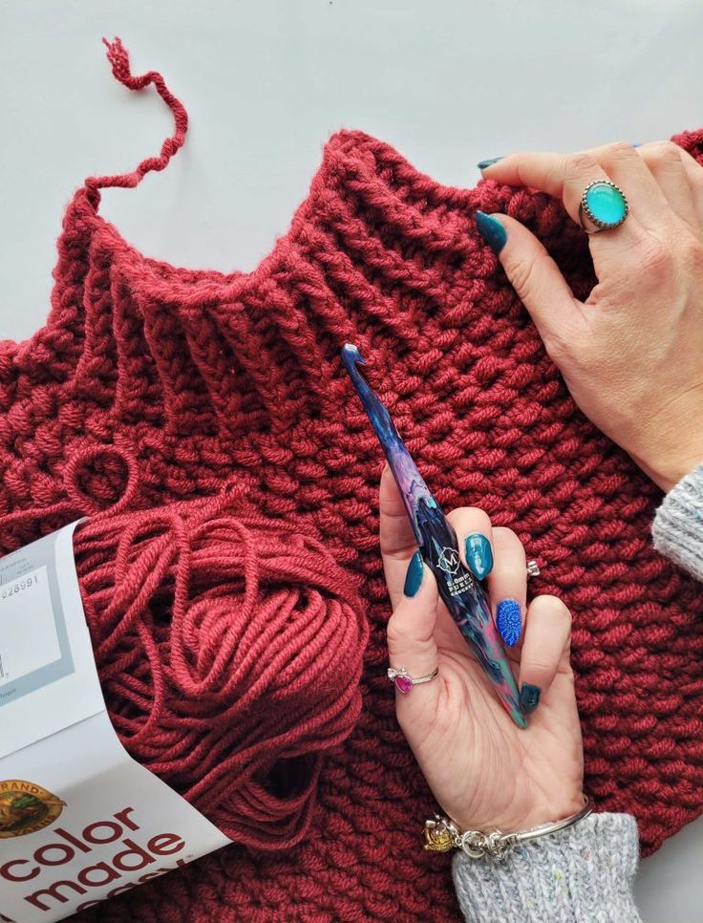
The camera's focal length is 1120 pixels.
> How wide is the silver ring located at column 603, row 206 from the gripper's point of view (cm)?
2.0
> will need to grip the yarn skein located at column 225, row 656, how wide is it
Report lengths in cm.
13.7
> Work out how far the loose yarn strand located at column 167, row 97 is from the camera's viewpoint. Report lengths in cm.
52.6
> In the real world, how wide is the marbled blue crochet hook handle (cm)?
1.5
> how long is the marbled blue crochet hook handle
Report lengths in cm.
16.3
